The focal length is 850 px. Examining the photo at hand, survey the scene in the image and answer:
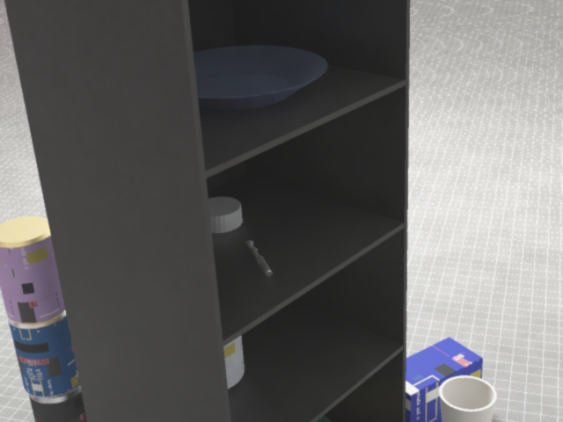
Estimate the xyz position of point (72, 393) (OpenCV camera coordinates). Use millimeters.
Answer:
(-260, 227, 1055)

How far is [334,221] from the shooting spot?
3.104ft

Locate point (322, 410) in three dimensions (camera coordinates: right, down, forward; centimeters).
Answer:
(4.4, 21.3, 90.7)

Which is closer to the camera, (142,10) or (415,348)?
(142,10)

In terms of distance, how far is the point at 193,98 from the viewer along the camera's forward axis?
645mm

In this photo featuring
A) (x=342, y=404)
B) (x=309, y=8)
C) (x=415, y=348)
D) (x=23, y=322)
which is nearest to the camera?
(x=309, y=8)

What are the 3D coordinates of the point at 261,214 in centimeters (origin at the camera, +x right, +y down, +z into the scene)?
(-2.3, 0.4, 97.3)

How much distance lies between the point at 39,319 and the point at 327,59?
44.9 cm

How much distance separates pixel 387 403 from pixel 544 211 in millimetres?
759

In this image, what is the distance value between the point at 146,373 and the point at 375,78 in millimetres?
378

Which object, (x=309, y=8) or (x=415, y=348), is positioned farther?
(x=415, y=348)

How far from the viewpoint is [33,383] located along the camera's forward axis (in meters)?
1.035

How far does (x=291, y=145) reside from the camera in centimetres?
100.8

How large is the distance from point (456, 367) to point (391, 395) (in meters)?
0.115

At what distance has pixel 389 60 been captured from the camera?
0.867 metres

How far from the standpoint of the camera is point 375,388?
106.7 centimetres

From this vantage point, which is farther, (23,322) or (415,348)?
(415,348)

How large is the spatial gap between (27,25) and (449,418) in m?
0.656

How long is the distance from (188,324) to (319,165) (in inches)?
11.92

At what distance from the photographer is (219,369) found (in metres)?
0.756

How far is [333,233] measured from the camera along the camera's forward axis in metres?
0.920

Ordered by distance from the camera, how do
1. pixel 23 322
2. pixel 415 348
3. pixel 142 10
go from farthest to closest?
1. pixel 415 348
2. pixel 23 322
3. pixel 142 10

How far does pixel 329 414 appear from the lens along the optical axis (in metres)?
1.149
